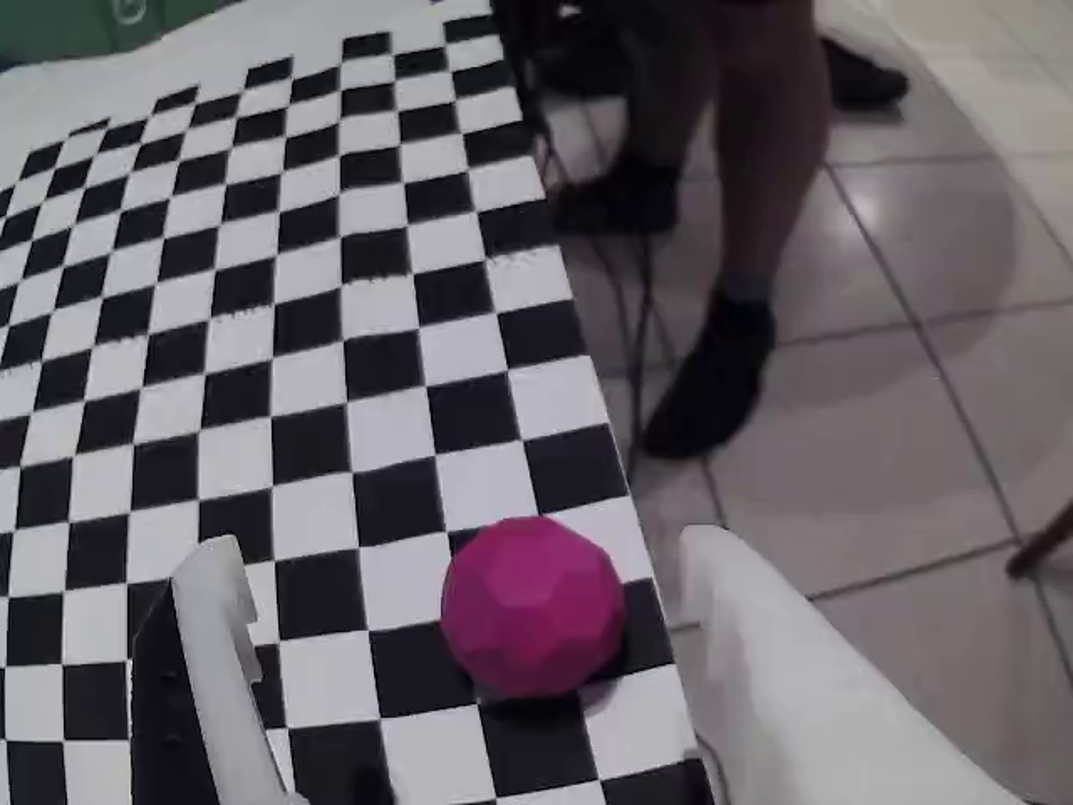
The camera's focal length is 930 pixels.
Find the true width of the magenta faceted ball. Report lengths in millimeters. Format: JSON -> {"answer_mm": 32}
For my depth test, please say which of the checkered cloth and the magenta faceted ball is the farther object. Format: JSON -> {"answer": "checkered cloth"}
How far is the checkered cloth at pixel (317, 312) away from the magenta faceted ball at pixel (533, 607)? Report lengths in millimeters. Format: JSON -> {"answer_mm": 120}
